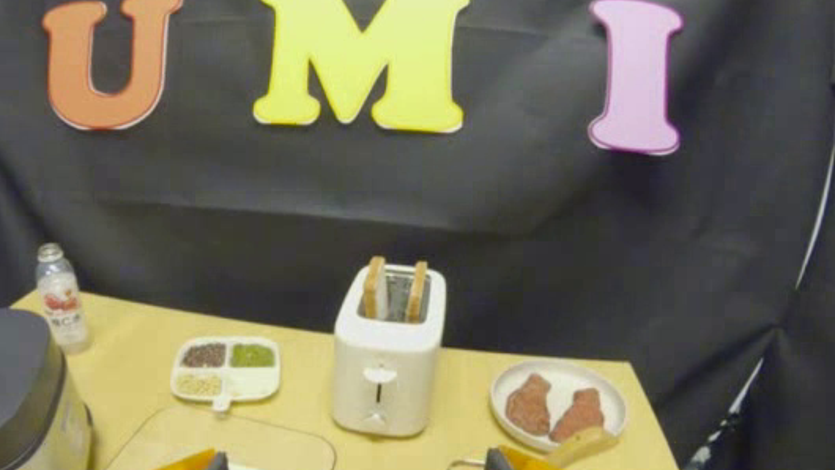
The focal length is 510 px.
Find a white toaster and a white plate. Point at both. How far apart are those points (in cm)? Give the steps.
White toaster: at (385, 346), depth ≈ 55.8 cm
White plate: at (567, 374), depth ≈ 71.0 cm
Offset across the image ≈ 30.4 cm
Depth offset = 71.0 − 55.8 = 15.2 cm
Distance = √(offset across the image² + depth offset²) = √(30.4² + 15.2²) = 34.0 cm
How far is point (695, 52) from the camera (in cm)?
66.5
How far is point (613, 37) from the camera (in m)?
0.70
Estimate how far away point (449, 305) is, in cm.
91.5
